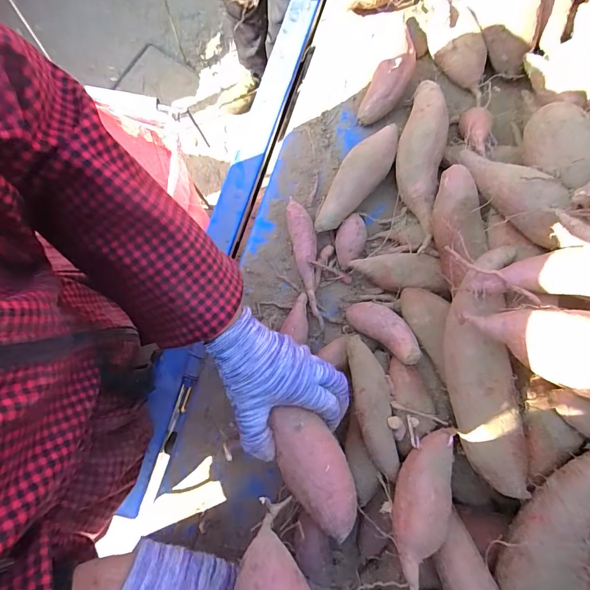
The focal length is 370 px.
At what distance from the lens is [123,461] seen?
374 millimetres

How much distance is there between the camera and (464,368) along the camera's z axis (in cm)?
34.1

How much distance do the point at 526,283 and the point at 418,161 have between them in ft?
0.657

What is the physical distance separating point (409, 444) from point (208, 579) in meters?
0.212

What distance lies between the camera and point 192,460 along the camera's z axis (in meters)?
0.447

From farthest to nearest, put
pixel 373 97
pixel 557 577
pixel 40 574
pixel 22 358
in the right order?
1. pixel 373 97
2. pixel 557 577
3. pixel 40 574
4. pixel 22 358

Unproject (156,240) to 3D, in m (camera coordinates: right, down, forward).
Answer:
(-0.105, -0.041, 0.283)

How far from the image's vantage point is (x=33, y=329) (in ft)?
0.704

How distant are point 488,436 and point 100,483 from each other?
1.175 feet

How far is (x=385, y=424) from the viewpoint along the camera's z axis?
370mm

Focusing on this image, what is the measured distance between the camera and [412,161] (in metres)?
0.447

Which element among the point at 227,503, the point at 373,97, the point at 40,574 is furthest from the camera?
the point at 373,97

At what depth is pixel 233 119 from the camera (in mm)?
1446

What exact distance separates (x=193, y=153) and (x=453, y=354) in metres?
1.384

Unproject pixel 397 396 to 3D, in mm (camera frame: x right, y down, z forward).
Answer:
(106, 105, 383)

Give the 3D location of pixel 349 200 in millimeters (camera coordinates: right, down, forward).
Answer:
(66, -114, 449)

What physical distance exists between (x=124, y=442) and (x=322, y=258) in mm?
300

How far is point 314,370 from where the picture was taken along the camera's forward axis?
0.344m

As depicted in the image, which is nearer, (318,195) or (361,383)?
(361,383)

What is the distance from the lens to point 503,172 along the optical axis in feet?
1.245

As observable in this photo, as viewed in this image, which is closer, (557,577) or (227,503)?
(557,577)

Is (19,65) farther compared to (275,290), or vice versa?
(275,290)

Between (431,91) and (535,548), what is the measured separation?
0.495 metres
